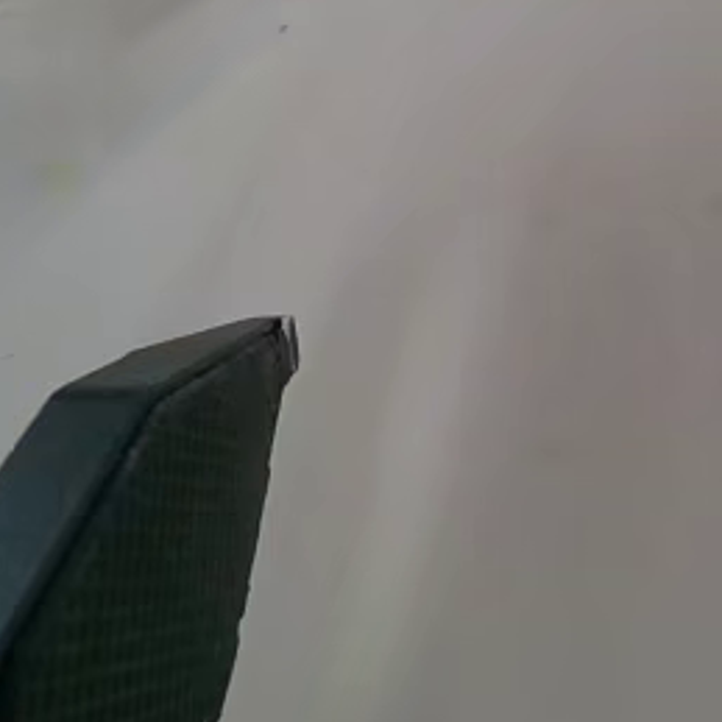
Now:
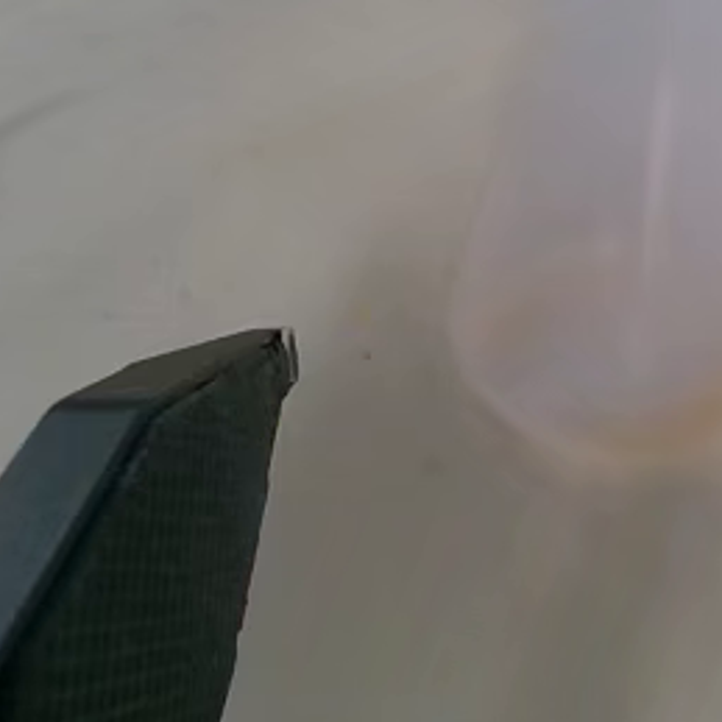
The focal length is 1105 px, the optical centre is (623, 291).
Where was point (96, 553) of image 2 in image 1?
on the gripper
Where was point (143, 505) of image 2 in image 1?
on the gripper
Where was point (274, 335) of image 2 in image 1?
on the gripper
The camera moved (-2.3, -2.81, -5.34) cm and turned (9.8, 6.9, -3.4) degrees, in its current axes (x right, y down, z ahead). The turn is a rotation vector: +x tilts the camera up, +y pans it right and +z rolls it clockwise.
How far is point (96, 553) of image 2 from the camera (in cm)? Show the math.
Match in image 1: it moves with the camera, so can't triangulate
Depth by eye: about 6.4 cm
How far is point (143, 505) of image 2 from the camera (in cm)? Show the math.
Match in image 1: it moves with the camera, so can't triangulate
Depth by eye: about 6.9 cm
